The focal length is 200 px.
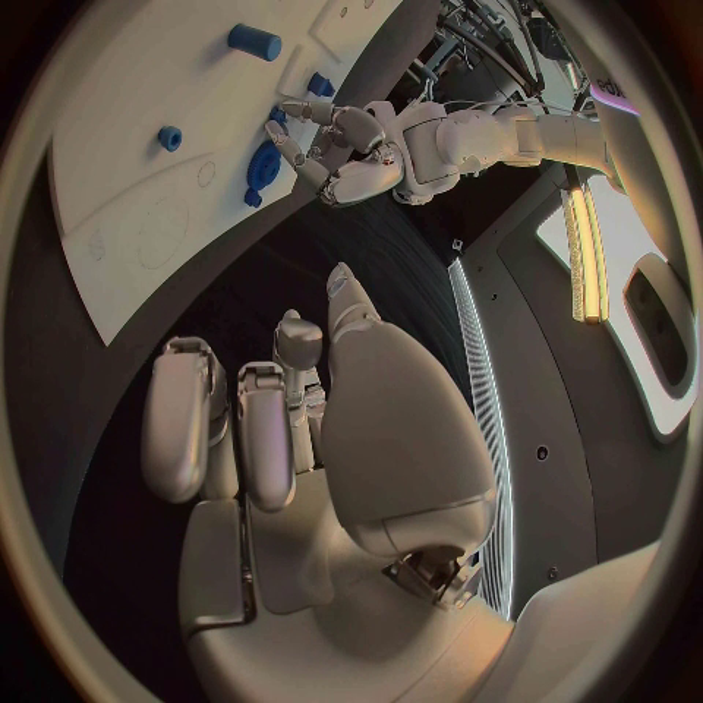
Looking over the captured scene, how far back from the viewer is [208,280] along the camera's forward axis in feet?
0.890

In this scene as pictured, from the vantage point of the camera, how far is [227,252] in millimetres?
286

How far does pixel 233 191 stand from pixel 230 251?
0.117 metres

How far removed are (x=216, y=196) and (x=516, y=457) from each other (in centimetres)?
172.6

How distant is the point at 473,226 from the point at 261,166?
3.528 metres

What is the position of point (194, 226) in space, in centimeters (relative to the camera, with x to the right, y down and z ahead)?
(-16.7, -11.0, 16.3)

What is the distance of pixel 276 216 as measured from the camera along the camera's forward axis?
393 millimetres

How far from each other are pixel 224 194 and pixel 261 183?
5.8 cm

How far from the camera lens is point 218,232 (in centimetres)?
21.7

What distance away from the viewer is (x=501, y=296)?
176.1 centimetres

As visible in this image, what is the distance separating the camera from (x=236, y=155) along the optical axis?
15.6cm

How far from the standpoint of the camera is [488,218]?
2.412 meters

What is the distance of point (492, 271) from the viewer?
2039mm

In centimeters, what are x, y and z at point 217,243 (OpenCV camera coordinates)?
(-19.1, -12.8, 24.0)

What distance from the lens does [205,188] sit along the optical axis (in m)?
0.145

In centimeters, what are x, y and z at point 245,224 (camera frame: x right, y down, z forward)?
(-17.2, -17.3, 28.6)
